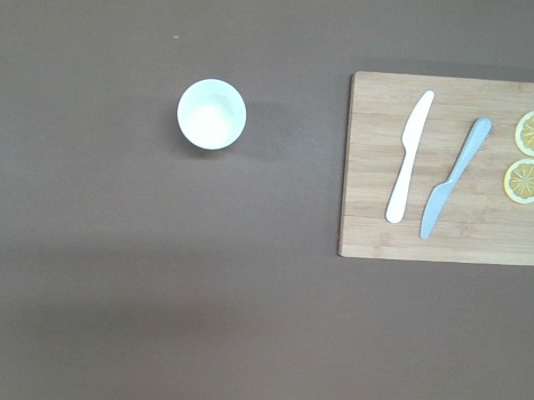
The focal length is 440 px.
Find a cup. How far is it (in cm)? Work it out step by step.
Pixel: (210, 110)
Opposite edges: (212, 79), (212, 149)
Size in pixels = 149 - 79 = 70 px
Real size ≈ 7.6 cm
Distance from the camera = focal length * real size / size in pixels = 440 * 7.6 / 70 = 47.8 cm
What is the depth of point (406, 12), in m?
0.562
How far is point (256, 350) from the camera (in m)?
0.615
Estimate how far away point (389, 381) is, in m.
0.628
